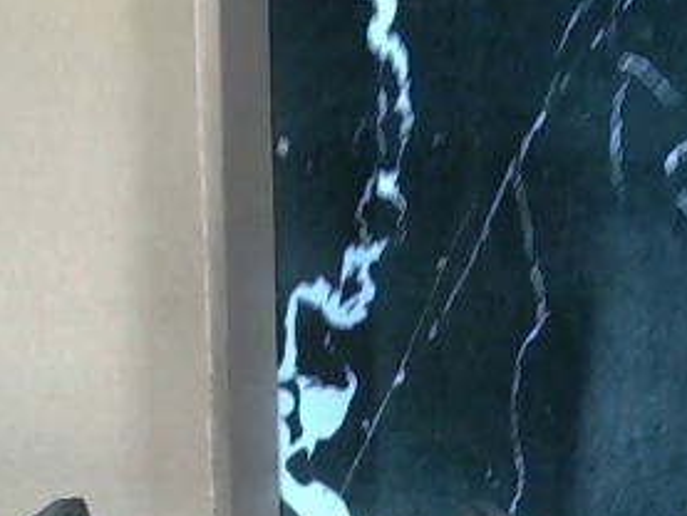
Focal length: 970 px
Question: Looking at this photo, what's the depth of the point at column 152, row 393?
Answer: 25.4 cm

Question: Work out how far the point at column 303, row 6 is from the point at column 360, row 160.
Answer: 4.1 cm

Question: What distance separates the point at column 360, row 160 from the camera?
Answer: 25.4 cm

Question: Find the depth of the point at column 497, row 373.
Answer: 25.0 cm

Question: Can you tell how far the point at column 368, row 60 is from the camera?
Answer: 25.4 cm

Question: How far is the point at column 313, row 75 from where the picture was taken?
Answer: 25.5 cm

